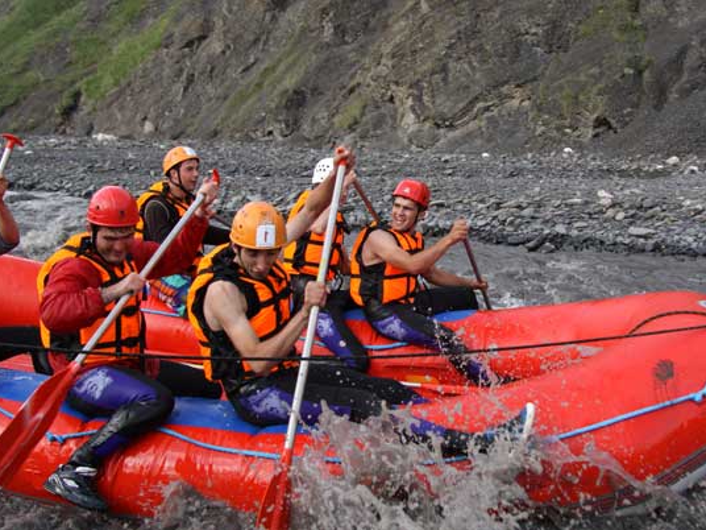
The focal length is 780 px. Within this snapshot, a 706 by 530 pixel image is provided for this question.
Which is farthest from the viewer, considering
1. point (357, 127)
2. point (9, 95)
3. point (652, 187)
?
point (9, 95)

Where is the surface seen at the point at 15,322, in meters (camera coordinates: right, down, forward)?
(-2.79, 0.47, 6.39)

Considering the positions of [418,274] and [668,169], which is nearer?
[418,274]

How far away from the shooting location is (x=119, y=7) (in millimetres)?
40440

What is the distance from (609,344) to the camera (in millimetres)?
5142

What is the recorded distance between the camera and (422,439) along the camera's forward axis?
386 centimetres

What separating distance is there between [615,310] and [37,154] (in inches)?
755

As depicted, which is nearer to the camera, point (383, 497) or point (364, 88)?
point (383, 497)

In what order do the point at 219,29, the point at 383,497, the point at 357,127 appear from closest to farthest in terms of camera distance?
1. the point at 383,497
2. the point at 357,127
3. the point at 219,29

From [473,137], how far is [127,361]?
14544 mm

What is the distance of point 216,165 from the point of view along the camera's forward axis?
56.8 feet

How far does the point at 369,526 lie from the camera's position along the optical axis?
3757mm

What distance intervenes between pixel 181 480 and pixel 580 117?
14.7 metres

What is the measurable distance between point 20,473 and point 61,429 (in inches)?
13.1

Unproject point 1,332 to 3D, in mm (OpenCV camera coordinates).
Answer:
(-2346, 453, 5176)

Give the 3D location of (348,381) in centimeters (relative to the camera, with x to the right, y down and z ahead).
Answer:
(-3, 65, 433)

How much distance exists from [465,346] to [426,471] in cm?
188

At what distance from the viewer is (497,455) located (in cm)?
374

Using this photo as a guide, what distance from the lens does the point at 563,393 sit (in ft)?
13.3

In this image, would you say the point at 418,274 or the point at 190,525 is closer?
the point at 190,525

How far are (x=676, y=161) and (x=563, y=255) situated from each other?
5833 mm

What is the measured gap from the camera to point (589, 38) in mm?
17665

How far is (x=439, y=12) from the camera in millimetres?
20243
